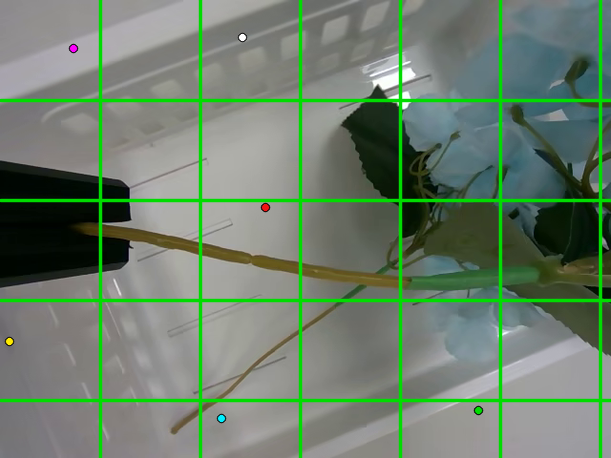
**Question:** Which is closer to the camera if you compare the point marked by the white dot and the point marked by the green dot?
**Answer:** The point marked by the white dot, it seems.

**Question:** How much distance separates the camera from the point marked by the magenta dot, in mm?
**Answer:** About 170 mm.

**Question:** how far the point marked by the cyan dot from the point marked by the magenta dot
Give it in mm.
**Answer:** Just about 258 mm.

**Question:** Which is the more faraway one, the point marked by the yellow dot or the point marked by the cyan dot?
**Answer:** The point marked by the cyan dot is the farther one.

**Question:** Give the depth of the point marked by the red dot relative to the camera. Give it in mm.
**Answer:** Somewhere near 280 mm.

